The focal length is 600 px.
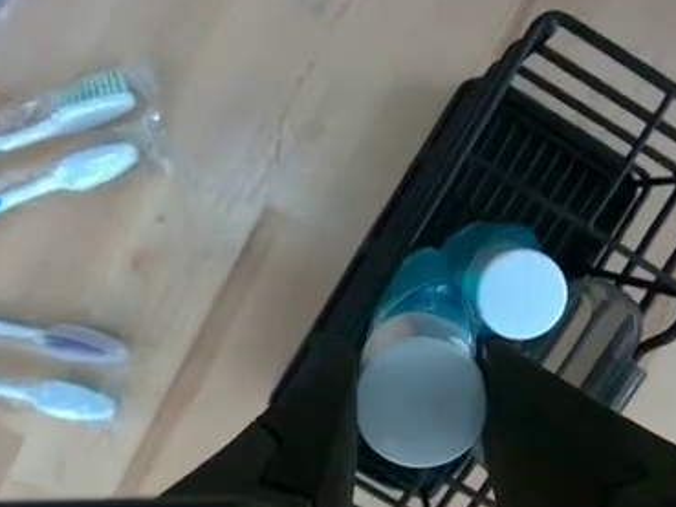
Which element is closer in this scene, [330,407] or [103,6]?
[330,407]

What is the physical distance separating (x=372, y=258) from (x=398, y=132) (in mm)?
53

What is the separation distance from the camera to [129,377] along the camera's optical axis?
0.266 meters

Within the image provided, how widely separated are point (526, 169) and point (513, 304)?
0.106 meters

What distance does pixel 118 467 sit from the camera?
269 mm

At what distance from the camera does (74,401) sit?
26.2 cm

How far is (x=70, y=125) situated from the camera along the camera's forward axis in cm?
25.4

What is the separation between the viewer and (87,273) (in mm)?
261

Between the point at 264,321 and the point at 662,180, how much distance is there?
0.564 ft

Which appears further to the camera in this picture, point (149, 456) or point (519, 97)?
point (149, 456)

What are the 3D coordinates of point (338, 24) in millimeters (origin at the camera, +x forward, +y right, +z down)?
(244, 0, -92)

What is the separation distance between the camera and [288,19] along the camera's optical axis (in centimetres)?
24.4

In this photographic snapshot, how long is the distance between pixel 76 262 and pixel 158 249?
0.037 metres

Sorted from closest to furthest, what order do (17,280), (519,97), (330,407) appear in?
1. (330,407)
2. (519,97)
3. (17,280)

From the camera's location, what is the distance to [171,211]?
25.5 centimetres

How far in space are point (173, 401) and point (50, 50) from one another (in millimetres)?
153

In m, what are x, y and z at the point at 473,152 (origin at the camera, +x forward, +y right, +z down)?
(0.239, 0.054, -0.040)

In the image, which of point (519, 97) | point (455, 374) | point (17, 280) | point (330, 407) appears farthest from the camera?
point (17, 280)

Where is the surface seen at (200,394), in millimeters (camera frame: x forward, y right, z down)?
(262, -60, 61)

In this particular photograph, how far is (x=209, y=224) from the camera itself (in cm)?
25.5

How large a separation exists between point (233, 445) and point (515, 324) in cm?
10.3

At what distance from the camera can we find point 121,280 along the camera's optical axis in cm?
26.0
